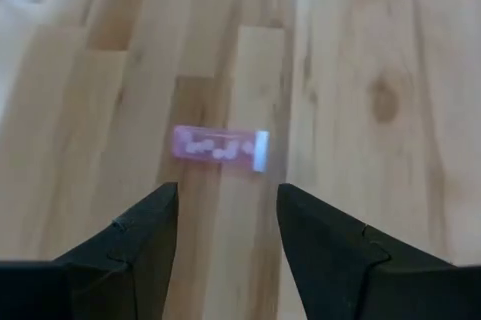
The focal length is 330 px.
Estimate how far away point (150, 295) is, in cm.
6.8
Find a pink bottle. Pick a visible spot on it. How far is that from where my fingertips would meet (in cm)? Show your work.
Where the fingertips would meet: at (234, 199), depth ≈ 11.0 cm
Pink bottle: at (221, 148), depth ≈ 22.5 cm
Ahead = object depth − fingertip depth = 22.5 − 11.0 = 11.5 cm
Right of the fingertips ≈ 0.2 cm
Down from the fingertips ≈ -1.5 cm
Total distance = √(ahead² + right² + down²) = √(11.5² + 0.2² + (-1.5)²) = 11.6 cm
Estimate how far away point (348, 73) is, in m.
0.24
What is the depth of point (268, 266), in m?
0.20
